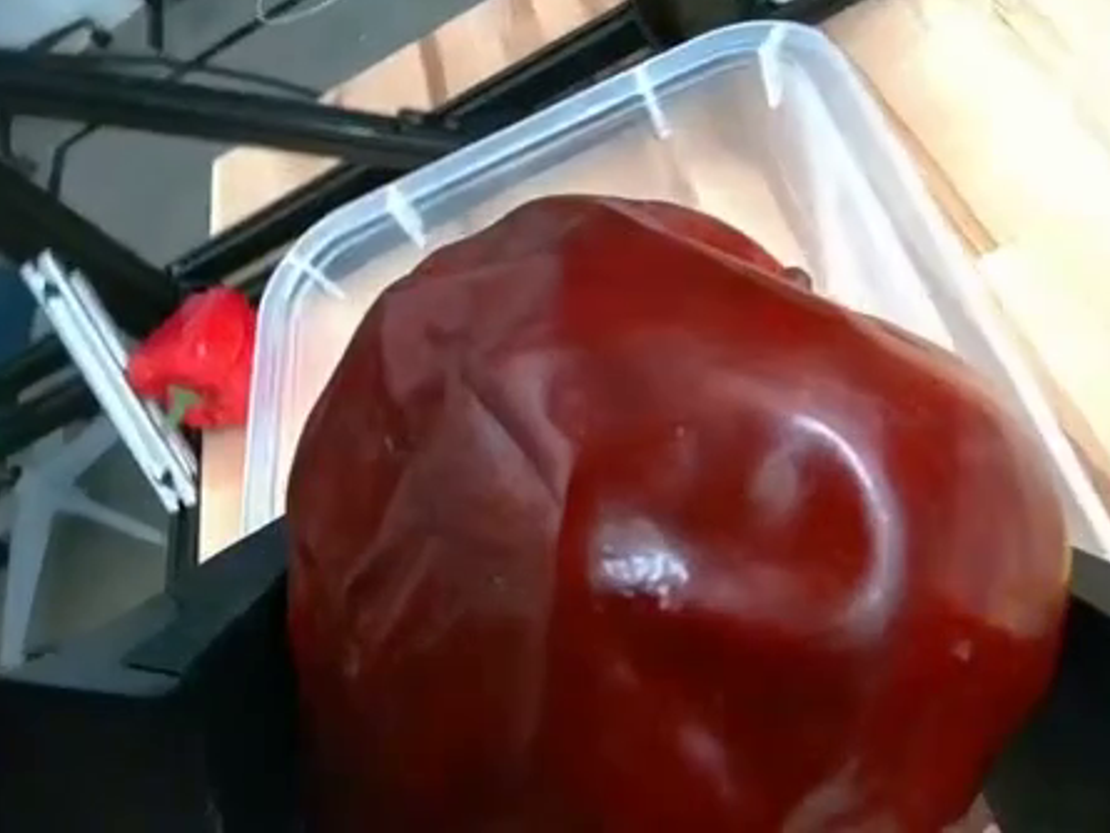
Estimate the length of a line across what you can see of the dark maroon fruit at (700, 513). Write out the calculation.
True span: about 7.2 cm
Edges: (285, 513), (1061, 513)
Apparent span = 1061 - 285 = 776 px
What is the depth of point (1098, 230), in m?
0.313
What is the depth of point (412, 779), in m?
0.067
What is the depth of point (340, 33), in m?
2.313
